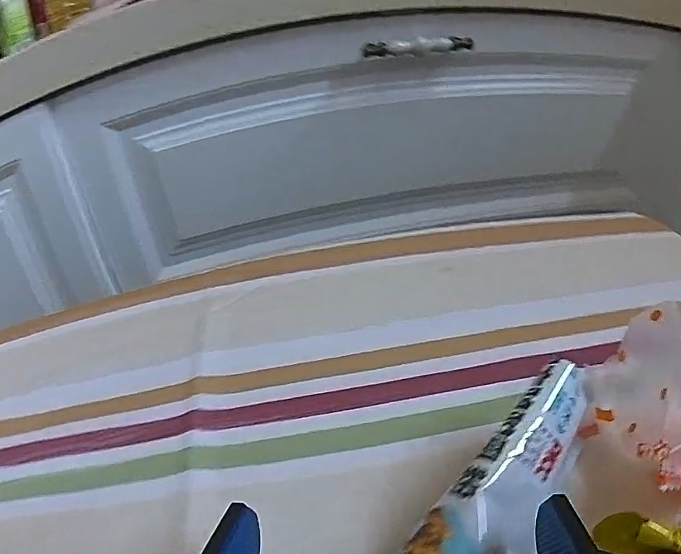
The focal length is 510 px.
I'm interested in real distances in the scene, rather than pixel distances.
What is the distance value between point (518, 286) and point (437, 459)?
11.3 cm

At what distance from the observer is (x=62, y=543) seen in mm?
149

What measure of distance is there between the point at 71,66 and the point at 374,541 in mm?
514

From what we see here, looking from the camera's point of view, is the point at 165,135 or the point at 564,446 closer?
the point at 564,446

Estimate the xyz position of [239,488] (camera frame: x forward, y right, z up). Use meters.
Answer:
(0.163, -0.036, -0.071)

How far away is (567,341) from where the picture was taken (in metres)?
0.203

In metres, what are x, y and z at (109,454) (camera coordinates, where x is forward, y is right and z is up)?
(0.184, -0.096, -0.067)

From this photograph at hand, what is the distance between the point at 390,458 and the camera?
16.5 centimetres

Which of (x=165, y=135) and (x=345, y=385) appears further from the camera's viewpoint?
(x=165, y=135)

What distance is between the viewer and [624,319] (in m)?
0.211

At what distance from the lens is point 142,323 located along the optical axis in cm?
26.1

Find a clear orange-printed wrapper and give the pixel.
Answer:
(663, 397)

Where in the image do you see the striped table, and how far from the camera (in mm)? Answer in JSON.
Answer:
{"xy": [57, 455], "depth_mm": 187}

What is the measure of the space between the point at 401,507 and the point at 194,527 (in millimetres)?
71

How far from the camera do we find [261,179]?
1.854 ft

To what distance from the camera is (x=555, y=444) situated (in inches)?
5.02

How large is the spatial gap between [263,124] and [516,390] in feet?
1.419

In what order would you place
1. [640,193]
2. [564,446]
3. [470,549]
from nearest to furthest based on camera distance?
[470,549], [564,446], [640,193]

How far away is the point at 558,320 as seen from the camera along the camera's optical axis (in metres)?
0.216
